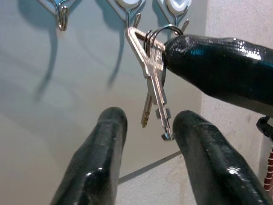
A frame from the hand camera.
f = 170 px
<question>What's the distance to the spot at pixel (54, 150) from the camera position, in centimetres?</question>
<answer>15.0 cm</answer>
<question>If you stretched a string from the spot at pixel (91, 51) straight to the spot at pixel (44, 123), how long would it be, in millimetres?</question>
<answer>74 mm</answer>
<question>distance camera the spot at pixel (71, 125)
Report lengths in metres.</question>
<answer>0.155 m</answer>
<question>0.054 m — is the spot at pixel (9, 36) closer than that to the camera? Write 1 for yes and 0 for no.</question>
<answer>0</answer>
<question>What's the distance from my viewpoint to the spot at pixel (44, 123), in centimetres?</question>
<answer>14.2 cm</answer>
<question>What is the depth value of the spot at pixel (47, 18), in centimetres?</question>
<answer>12.8 cm</answer>
